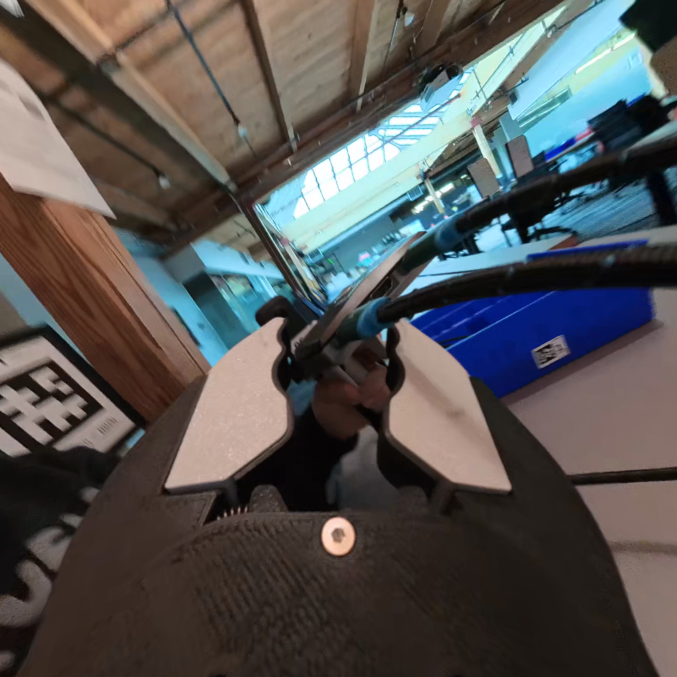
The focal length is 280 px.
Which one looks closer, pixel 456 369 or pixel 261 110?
pixel 456 369

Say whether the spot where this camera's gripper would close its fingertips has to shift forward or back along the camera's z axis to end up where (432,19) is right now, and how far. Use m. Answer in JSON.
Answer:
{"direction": "forward", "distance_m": 3.765}

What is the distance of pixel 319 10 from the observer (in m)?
2.990

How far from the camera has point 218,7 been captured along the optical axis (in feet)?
7.998

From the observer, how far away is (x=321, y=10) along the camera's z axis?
2.997 m

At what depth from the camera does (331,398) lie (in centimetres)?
28.9

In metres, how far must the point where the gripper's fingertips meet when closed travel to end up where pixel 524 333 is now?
0.310

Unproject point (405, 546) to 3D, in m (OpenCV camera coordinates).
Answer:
(0.011, 0.036, 0.049)

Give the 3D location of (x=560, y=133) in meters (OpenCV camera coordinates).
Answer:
(3.877, -3.581, 4.961)

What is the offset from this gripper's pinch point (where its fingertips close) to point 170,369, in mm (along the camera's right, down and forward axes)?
(-433, 88, 588)

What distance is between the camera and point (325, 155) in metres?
4.926

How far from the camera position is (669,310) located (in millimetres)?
357

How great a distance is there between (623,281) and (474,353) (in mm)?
334

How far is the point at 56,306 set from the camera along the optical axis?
2.264ft

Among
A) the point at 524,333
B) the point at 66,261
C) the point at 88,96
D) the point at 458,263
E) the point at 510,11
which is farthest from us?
the point at 510,11

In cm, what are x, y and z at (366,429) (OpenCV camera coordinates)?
(4.7, 15.6, 48.7)

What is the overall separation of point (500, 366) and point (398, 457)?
1.155ft

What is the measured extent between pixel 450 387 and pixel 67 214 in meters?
0.968

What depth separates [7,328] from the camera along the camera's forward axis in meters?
2.272

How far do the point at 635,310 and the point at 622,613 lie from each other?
0.453 metres

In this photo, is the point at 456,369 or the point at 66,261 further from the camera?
the point at 66,261

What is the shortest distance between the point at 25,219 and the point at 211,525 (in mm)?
962

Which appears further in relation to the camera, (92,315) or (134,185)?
(134,185)

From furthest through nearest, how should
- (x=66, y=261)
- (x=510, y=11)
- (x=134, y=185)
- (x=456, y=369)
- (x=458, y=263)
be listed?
(x=510, y=11) > (x=134, y=185) > (x=458, y=263) > (x=66, y=261) > (x=456, y=369)

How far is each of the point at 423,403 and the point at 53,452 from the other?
493mm

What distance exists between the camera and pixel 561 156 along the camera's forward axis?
427.8 centimetres

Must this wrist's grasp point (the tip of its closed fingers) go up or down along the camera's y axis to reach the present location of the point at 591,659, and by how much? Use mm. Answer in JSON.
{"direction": "down", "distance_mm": 51}
